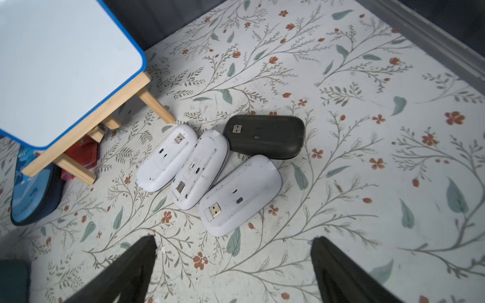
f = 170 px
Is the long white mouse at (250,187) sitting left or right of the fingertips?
Right, judging by the image.

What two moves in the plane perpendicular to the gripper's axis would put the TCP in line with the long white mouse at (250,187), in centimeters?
Move the gripper 2 centimeters to the right and 4 centimeters down.

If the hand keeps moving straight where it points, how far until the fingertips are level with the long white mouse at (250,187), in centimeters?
Around 10 centimeters to go.

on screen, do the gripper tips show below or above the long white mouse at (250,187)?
In the frame, the gripper tips are below the long white mouse at (250,187).

